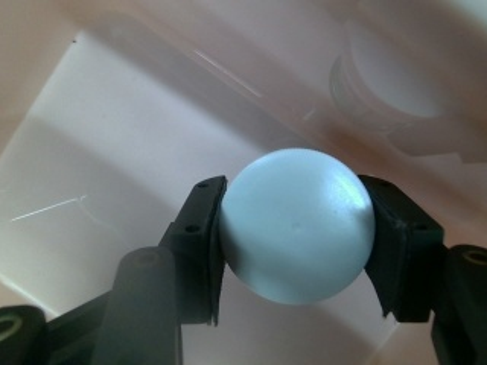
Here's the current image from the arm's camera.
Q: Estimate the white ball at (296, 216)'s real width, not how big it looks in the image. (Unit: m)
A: about 0.040 meters
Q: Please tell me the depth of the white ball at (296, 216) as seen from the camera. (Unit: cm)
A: about 8.3 centimeters
